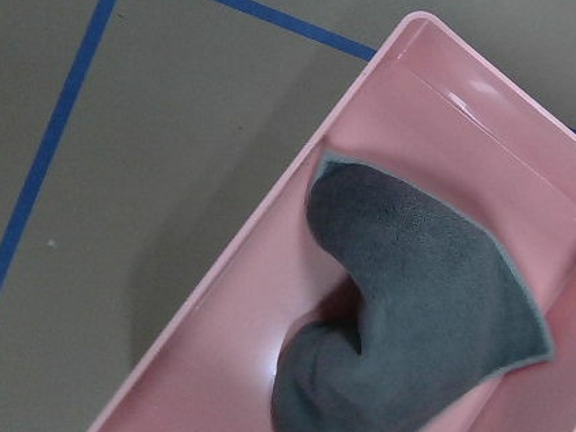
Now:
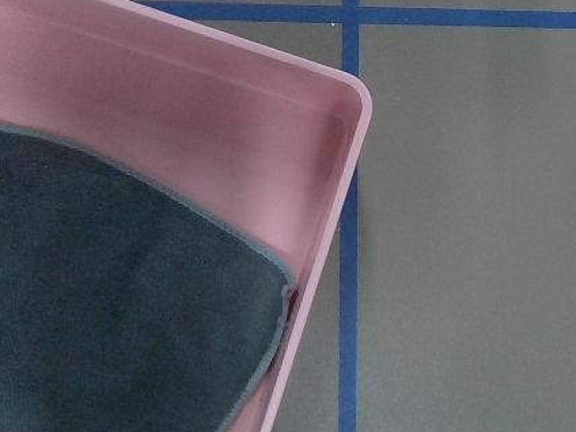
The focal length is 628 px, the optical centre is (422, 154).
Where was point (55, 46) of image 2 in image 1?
[437, 113]
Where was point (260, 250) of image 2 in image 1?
[523, 297]
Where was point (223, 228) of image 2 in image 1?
[504, 274]
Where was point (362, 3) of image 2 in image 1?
out of view
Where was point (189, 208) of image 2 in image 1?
[487, 253]
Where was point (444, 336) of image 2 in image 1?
out of view
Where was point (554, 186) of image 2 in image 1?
out of view
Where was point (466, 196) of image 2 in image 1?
out of view
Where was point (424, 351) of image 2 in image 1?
out of view
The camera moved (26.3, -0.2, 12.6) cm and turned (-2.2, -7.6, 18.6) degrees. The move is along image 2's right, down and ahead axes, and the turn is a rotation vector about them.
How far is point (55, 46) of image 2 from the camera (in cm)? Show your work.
Match in image 1: (437, 113)
Lens distortion: small
Corrected for the turn = (437, 113) rotated by (2.2, 7.6, -18.6) degrees = (502, 72)
Disparity in x = 502 - 55 = 447 px
Pixels from centre = 502 - 422 = 80 px
Depth = (focal length * move right - pixels from centre * move ahead) / disparity = (628 * 26.3 - 80 * 12.6) / 447 = (16516.4 - 1008) / 447 = 15508.4 / 447 = 34.7 cm
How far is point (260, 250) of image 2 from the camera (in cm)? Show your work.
Match in image 1: (523, 297)
Lens distortion: small
Corrected for the turn = (523, 297) rotated by (2.2, 7.6, -18.6) degrees = (647, 222)
Disparity in x = 647 - 260 = 387 px
Pixels from centre = 647 - 422 = 225 px
Depth = (focal length * move right - pixels from centre * move ahead) / disparity = (628 * 26.3 - 225 * 12.6) / 387 = (16516.4 - 2835) / 387 = 13681.4 / 387 = 35.4 cm
